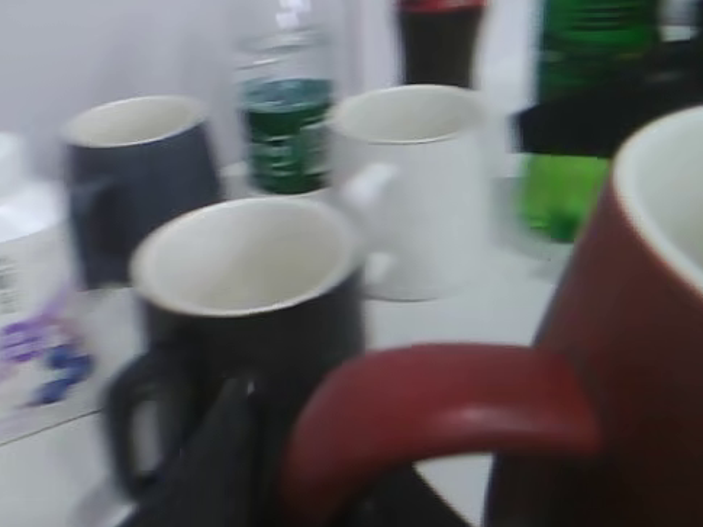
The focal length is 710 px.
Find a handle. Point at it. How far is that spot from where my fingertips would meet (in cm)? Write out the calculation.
Where the fingertips would meet: at (288, 448), depth ≈ 12.0 cm
Handle: at (151, 402), depth ≈ 23.2 cm
Ahead = object depth - fingertip depth = 23.2 - 12.0 = 11.2 cm
Right of the fingertips ≈ -4.2 cm
Down from the fingertips ≈ 1.8 cm
Distance = √(ahead² + right² + down²) = √(11.2² + (-4.2)² + 1.8²) = 12.1 cm
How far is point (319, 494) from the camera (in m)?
0.07
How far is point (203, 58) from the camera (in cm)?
50.9
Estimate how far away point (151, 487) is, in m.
0.23
